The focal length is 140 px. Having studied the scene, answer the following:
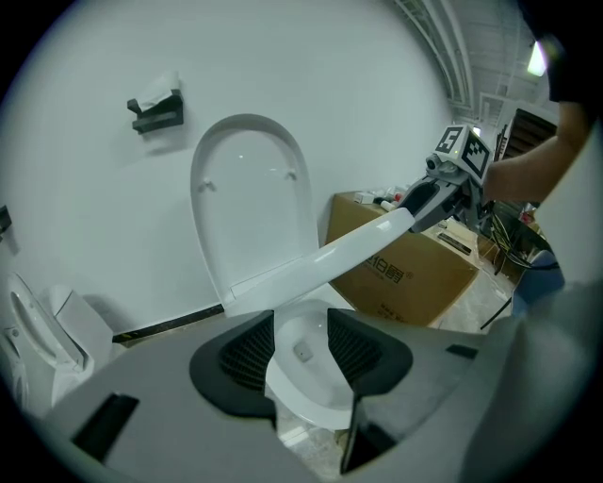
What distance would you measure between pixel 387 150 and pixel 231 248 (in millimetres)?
1265

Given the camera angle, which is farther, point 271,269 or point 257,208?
point 271,269

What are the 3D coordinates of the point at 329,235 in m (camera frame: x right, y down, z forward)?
(0.205, -0.048, 1.000)

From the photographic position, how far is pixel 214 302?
78.5cm

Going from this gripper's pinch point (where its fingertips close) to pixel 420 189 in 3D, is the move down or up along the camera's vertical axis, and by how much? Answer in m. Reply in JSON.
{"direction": "up", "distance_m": 0.155}

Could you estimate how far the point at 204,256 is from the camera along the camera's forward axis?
35.7 centimetres

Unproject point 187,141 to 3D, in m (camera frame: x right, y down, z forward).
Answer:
(-0.404, -0.364, 0.368)

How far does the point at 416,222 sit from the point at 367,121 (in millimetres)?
936

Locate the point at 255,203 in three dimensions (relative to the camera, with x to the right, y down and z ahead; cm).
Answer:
(-13.7, -12.0, 41.9)

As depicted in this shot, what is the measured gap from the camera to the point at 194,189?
0.289 meters

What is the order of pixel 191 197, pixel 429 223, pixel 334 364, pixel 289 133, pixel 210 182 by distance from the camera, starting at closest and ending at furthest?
pixel 429 223 → pixel 191 197 → pixel 210 182 → pixel 289 133 → pixel 334 364

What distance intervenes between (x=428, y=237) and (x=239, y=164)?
2.342ft

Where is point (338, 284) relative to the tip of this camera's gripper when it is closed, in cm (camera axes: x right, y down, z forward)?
(28.2, 26.8, 93.0)

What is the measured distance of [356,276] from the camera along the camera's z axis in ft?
2.819

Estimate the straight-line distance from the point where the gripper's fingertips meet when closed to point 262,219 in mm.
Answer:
385

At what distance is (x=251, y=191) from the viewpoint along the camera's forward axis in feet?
1.310

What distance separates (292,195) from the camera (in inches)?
19.11

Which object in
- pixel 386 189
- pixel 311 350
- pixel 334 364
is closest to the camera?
pixel 334 364

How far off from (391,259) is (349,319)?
684 mm

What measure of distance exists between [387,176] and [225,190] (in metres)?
1.273

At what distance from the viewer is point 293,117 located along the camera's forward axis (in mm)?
510

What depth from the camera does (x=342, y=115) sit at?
605mm

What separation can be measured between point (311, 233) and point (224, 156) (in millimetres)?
389

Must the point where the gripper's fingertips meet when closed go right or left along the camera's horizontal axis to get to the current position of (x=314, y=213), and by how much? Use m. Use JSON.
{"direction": "right", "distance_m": 0.042}

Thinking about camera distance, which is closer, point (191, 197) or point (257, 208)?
point (191, 197)

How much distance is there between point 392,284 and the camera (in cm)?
64.1
